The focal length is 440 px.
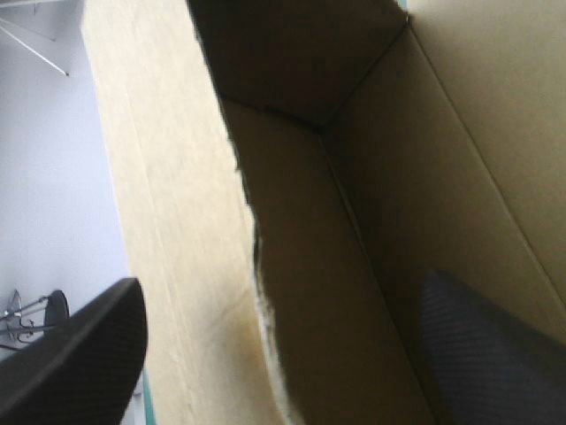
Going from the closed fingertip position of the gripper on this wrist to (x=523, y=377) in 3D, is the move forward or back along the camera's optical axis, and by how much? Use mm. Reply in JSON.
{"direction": "back", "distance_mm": 46}

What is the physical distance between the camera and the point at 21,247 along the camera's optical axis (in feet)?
10.96

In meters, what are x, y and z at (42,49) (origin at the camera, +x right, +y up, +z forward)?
(-1.745, 1.044, 3.254)

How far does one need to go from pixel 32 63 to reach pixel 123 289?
384.1cm

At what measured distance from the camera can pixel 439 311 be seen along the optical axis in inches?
4.19

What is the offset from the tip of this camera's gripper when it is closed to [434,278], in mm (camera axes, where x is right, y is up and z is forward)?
(38, 9, -9)

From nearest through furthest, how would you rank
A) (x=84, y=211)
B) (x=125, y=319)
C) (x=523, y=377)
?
(x=523, y=377) < (x=125, y=319) < (x=84, y=211)

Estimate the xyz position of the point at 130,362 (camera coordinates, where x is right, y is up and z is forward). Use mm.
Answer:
(-36, -42, 108)

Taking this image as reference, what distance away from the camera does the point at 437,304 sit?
10.7 centimetres

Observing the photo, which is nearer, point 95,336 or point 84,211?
point 95,336

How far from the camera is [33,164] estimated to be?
127.76 inches

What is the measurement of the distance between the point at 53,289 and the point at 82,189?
0.76 metres

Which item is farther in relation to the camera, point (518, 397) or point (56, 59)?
point (56, 59)

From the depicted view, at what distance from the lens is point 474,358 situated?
0.299ft

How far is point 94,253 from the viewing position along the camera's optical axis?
2544mm

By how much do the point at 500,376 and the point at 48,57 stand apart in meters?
3.63

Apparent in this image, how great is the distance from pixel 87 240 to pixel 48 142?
0.91 meters

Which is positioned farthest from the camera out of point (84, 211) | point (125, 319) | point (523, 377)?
point (84, 211)

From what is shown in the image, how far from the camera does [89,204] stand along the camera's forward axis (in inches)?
102.70

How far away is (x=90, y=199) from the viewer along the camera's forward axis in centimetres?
260.2

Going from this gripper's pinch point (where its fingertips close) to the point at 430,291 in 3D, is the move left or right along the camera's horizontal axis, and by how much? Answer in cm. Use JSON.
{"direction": "right", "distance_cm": 3.7}

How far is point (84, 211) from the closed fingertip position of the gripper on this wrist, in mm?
2792

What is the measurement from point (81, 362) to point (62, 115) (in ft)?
10.51

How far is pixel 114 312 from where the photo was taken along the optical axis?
0.324ft

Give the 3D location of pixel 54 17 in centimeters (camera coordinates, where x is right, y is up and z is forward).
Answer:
(-157.5, 121.7, 309.9)

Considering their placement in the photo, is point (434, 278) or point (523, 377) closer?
point (523, 377)

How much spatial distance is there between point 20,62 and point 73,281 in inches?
75.94
